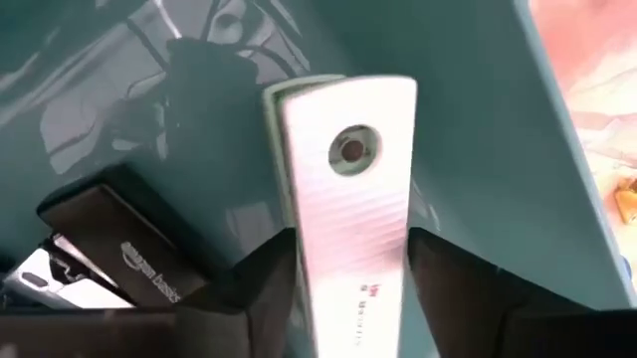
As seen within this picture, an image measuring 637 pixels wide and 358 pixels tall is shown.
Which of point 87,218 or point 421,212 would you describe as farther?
point 421,212

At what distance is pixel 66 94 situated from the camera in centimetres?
10.4

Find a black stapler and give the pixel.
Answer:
(129, 261)

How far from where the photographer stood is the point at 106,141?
11.2 cm

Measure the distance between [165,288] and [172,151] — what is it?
5.3 centimetres

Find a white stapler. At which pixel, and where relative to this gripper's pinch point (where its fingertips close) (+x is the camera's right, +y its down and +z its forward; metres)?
(348, 189), offset (-0.003, -0.017, -0.021)

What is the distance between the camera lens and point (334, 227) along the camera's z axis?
0.091 m

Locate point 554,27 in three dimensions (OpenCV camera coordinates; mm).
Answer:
(113, -75, 154)

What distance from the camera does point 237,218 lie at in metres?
0.136

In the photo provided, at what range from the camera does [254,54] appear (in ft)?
0.383

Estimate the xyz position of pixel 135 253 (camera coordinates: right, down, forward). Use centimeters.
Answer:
(-6.8, 2.6, 11.7)

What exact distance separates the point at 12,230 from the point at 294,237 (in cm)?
10.1

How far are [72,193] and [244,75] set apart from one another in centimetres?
7.3

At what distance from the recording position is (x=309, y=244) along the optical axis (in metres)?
0.091

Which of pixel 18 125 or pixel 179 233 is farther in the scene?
pixel 179 233

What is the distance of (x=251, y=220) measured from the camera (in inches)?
5.45

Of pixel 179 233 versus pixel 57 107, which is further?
pixel 179 233

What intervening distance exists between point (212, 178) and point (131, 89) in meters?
0.042

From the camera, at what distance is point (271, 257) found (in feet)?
0.268
